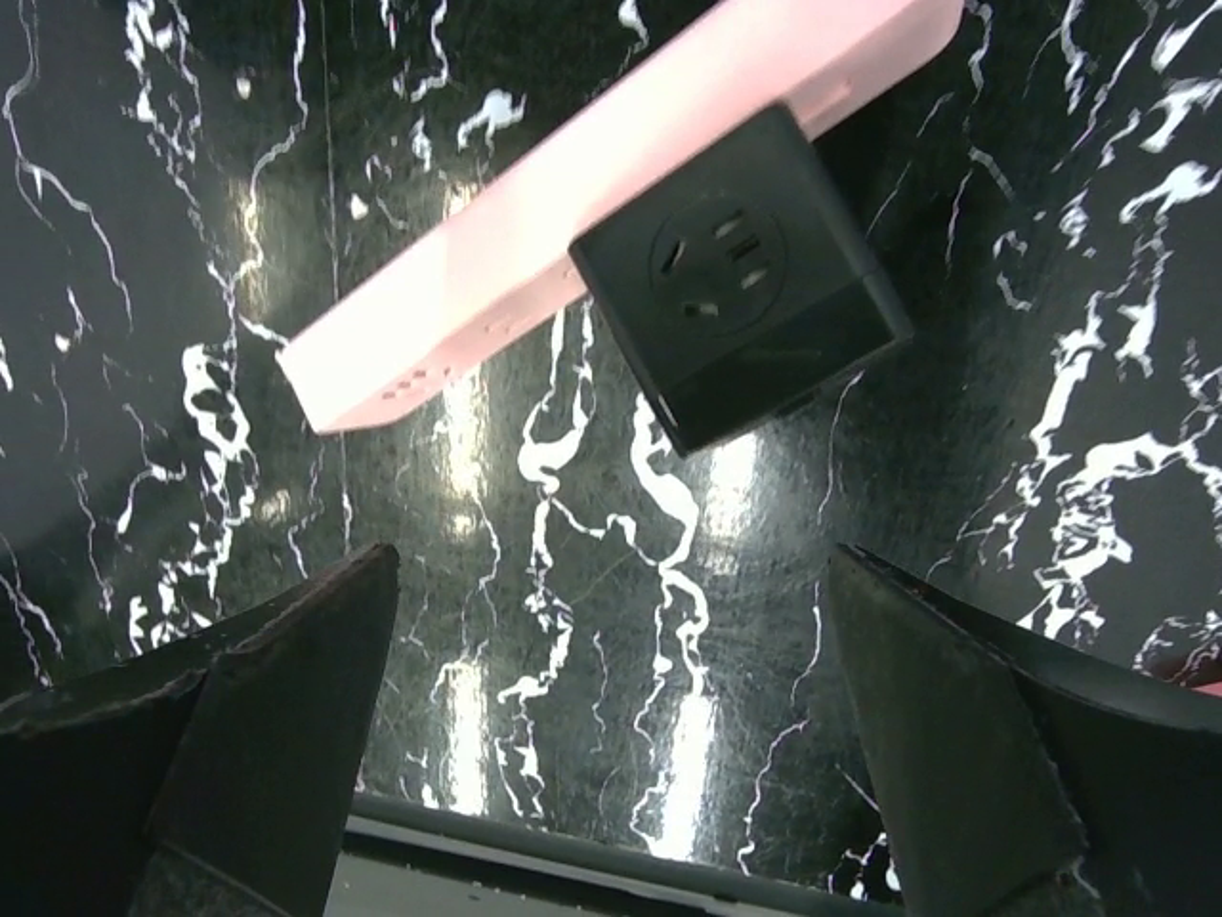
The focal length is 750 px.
<question>Judging by the photo, is the black socket block @ x=736, y=281 more to the left or more to the right than the pink power strip?
A: left
B: right</question>
<answer>B: right</answer>
<question>Is the black socket block @ x=736, y=281 too wide to fit between gripper fingers that open to 5 inches?
A: No
B: Yes</question>
<answer>A: No</answer>
